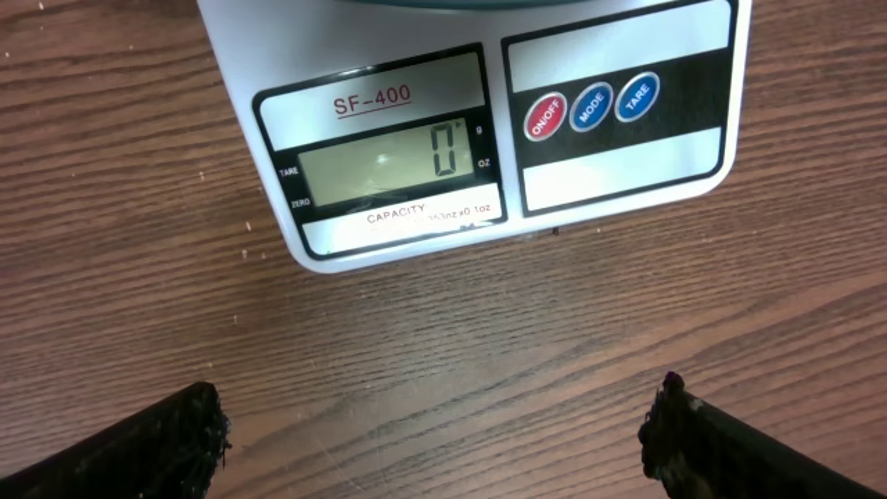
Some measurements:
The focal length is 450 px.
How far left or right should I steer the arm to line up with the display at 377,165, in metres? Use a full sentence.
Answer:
The lateral offset of the display at 377,165 from the gripper fingertips is 0.020 m left.
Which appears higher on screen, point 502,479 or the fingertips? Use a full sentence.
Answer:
In the frame, the fingertips appear higher than point 502,479.
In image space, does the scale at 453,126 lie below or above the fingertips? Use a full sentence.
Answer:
The scale at 453,126 appears above the fingertips in the image.
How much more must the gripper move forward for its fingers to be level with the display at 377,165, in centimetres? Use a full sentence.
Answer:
The along-axis distance from the fingertips to the display at 377,165 works out to 6.7 cm.
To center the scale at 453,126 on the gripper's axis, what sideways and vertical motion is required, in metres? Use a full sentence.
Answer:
To center the scale at 453,126 on the tool axis, the gripper moves 0.003 m right and 0.046 m up.
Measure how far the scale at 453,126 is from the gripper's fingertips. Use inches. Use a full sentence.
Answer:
The straight-line distance between the gripper tips and the scale at 453,126 is 3.3 in.
